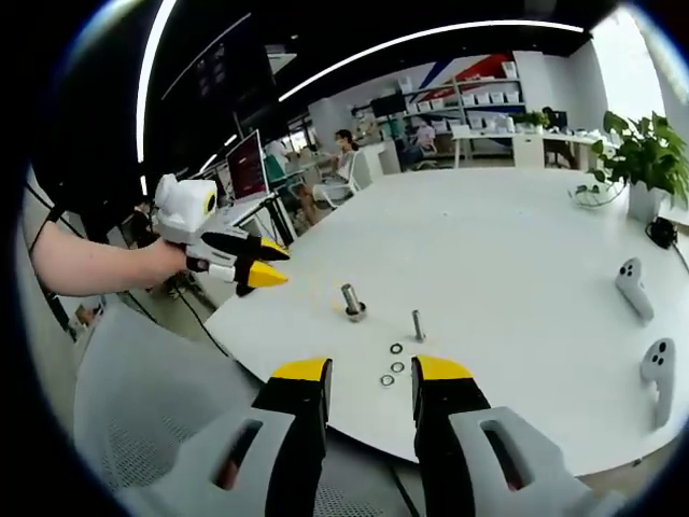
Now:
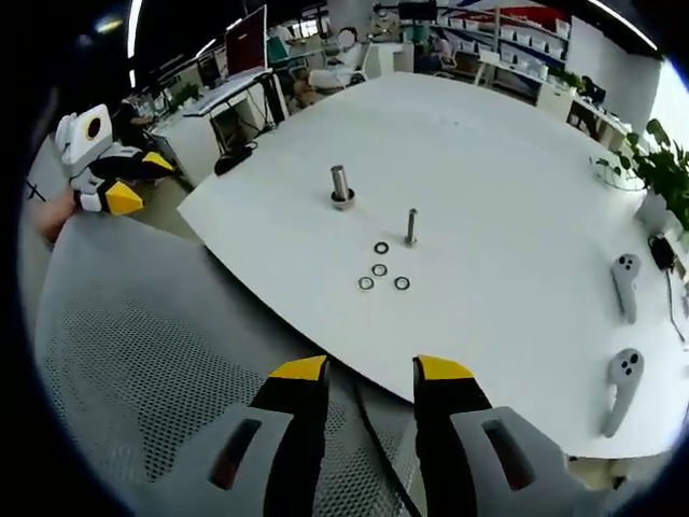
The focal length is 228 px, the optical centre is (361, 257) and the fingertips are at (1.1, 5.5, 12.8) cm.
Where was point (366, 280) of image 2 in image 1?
[387, 378]
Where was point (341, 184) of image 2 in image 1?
[352, 300]
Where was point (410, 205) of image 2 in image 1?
[414, 306]
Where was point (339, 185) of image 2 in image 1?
[351, 301]
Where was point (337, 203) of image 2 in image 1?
[351, 316]
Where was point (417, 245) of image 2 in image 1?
[427, 339]
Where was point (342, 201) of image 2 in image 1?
[356, 314]
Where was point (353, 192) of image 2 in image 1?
[364, 305]
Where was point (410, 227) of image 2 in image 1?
[417, 327]
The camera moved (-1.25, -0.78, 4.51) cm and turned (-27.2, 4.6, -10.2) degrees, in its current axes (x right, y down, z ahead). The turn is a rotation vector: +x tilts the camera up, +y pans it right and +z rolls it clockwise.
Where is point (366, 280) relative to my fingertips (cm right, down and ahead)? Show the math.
Match in image 1: (387, 378)
Lens distortion: too large to triangulate
Depth ~ 27.0 cm
Right of the camera = (x - centre x) * depth / focal length = (366 - 361) * 27.0 / 228 = 0.6 cm
Down from the camera = (y - centre y) * depth / focal length = (280 - 257) * 27.0 / 228 = 2.7 cm
From the fingertips = (right, down, depth) - fingertips = (0.6, 2.7, 27.0) - (1.1, 5.5, 12.8) = (-0.5, -2.8, 14.2) cm
Would the fingertips close on that exact spot? no
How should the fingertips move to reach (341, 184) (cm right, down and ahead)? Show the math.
Match in image 1: (352, 300)
Lens distortion: small
Without the rotation = (352, 300) rotated by (27.2, -4.6, 10.2) degrees = (335, 186)
Shift in x = 335 - 341 = -6 px, too small to triangulate
Depth ~ 30.6 cm
Right of the camera ~ -2.8 cm
Down from the camera ~ -10.1 cm
From the fingertips = (right, down, depth) - fingertips = (-2.8, -10.1, 30.6) - (1.1, 5.5, 12.8) = (-3.9, -15.6, 17.8) cm
Would the fingertips close on that exact spot? no
